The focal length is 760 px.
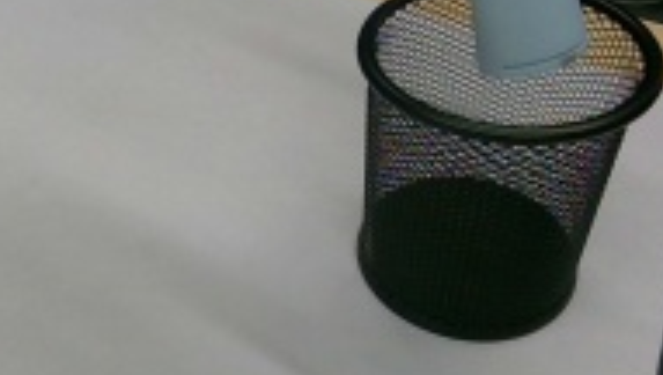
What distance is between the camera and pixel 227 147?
13.89 inches

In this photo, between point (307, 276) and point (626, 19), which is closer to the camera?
point (626, 19)

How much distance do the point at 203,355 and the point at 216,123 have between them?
0.136 m

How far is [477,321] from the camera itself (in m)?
0.272

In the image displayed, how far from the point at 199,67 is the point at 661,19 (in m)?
1.484

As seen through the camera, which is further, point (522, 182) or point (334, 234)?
point (334, 234)

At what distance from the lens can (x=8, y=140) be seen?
0.352 m

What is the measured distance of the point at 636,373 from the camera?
0.892ft

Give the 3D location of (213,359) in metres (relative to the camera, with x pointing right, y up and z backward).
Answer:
(-0.043, -0.062, -0.266)

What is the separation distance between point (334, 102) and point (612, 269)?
0.149 m

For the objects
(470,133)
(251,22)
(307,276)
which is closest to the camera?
(470,133)

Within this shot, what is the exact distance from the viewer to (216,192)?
0.330 m

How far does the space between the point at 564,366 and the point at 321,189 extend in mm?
121

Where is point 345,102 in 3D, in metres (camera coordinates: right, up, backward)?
(0.006, 0.042, -0.382)

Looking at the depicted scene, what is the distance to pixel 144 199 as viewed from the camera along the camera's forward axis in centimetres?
32.6

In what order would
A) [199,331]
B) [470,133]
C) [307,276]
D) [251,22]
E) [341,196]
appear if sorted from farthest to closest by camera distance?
[251,22], [341,196], [307,276], [199,331], [470,133]

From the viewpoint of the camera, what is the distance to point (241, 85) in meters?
0.391

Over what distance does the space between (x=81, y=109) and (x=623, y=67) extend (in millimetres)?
249

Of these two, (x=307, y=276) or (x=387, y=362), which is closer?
(x=387, y=362)

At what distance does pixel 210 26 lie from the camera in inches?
17.01

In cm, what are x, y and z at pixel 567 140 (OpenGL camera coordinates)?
(6.3, 1.3, -21.5)

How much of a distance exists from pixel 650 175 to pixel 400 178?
0.505 ft

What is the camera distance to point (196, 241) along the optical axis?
0.308 metres
